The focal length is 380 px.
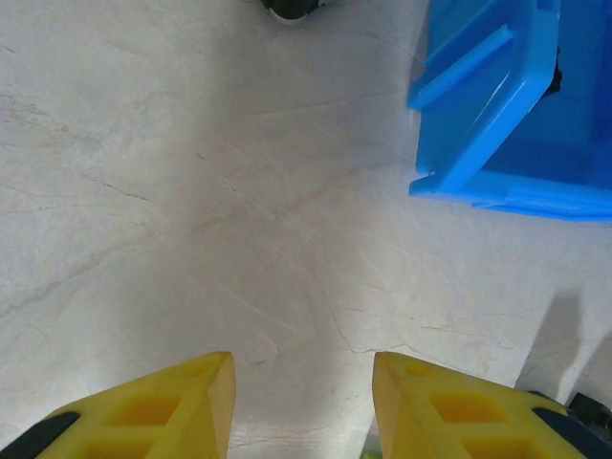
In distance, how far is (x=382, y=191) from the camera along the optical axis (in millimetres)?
240

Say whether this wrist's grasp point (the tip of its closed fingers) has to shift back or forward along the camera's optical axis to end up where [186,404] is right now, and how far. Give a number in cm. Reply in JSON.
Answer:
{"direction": "back", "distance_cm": 2.7}

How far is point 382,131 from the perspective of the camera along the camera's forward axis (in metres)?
0.24

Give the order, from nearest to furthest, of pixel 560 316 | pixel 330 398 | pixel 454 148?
1. pixel 454 148
2. pixel 330 398
3. pixel 560 316

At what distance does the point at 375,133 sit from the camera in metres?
0.24

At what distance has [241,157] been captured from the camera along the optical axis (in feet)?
0.74

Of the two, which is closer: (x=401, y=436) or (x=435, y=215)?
(x=401, y=436)

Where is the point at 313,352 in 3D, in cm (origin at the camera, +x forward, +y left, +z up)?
(23.4, -0.8, -7.6)

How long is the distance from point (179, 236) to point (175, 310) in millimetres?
43

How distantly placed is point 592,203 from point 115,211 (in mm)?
266

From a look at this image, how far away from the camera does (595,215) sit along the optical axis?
0.717ft

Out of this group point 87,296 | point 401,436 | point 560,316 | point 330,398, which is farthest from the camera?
point 560,316

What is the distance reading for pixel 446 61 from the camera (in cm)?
19.0

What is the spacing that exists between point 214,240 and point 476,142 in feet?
0.49

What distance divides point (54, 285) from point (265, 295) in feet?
0.39

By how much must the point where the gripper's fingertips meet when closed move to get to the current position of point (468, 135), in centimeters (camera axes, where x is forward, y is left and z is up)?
(6.9, -7.2, 7.7)

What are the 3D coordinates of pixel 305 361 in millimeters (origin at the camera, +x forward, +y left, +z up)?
(233, -3, -81)

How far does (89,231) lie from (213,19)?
145mm

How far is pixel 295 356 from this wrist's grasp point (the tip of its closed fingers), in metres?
0.15

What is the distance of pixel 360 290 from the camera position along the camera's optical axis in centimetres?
23.8

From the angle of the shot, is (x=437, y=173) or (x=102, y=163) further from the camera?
(x=102, y=163)

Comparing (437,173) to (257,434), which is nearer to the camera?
(437,173)

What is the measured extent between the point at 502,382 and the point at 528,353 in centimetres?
2.7

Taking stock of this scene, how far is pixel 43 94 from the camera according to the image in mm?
209

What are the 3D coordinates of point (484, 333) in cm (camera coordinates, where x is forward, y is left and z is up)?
(25.2, -12.4, -6.9)

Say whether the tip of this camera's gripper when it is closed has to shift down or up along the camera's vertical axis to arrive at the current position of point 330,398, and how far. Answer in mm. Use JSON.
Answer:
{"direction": "down", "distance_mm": 70}

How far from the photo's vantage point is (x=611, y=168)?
244 mm
